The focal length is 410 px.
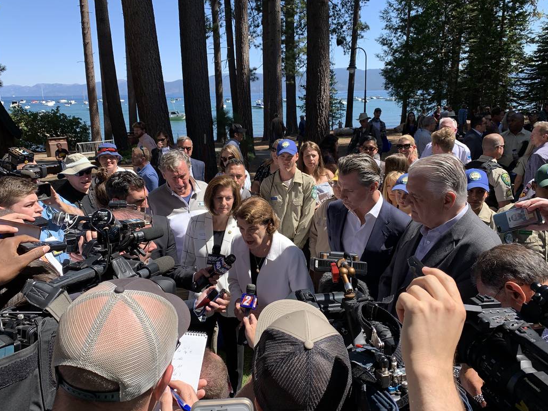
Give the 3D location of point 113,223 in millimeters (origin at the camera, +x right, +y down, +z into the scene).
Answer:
(-950, 104, 2404)

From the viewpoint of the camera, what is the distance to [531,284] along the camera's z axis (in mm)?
1394

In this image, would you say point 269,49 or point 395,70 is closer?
point 269,49

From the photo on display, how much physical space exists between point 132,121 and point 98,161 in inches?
654

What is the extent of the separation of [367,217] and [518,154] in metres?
6.01

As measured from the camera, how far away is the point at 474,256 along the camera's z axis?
2327mm

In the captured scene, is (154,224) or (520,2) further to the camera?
(520,2)

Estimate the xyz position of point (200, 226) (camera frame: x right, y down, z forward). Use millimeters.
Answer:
(-681, 193, 3745)

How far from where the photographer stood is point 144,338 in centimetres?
125

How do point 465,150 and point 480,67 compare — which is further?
point 480,67

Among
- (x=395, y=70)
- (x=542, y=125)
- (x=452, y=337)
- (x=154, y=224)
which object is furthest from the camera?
(x=395, y=70)

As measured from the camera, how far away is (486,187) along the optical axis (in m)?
3.68

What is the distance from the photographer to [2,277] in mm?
1993

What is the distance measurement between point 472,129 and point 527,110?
63.1 feet

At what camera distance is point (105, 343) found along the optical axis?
120cm

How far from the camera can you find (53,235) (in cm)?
327

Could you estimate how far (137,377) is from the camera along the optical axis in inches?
47.8

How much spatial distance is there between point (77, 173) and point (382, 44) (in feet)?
110

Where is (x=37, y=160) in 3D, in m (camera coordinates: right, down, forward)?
(-9.25, -1.76, 15.88)

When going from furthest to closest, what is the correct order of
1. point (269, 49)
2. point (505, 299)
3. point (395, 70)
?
point (395, 70) > point (269, 49) > point (505, 299)

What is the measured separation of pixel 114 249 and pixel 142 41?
28.5 feet

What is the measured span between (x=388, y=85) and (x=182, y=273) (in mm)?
31477

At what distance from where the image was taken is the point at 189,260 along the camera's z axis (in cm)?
379
